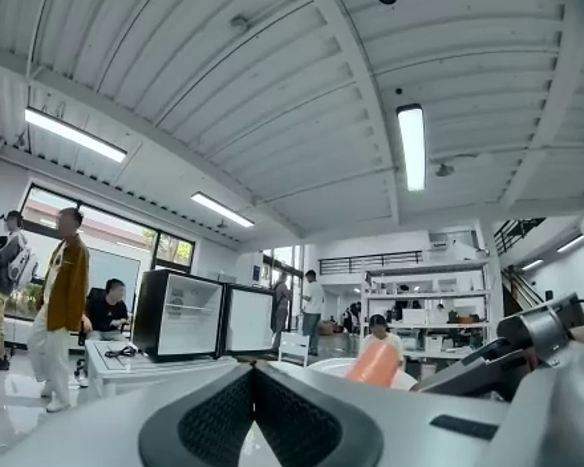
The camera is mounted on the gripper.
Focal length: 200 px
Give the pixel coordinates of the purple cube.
I can't tell, because I don't see any purple cube.

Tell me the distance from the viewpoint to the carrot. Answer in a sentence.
The camera sees the carrot at a depth of 0.6 ft.

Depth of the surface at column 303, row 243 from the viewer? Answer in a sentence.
The distance from the camera to the surface at column 303, row 243 is 14.6 ft.

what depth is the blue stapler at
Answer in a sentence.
I can't tell, because I don't see any blue stapler.

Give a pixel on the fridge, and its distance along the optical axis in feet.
column 179, row 317, 3.3 ft

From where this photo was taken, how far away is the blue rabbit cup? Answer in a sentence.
I can't see the blue rabbit cup here.

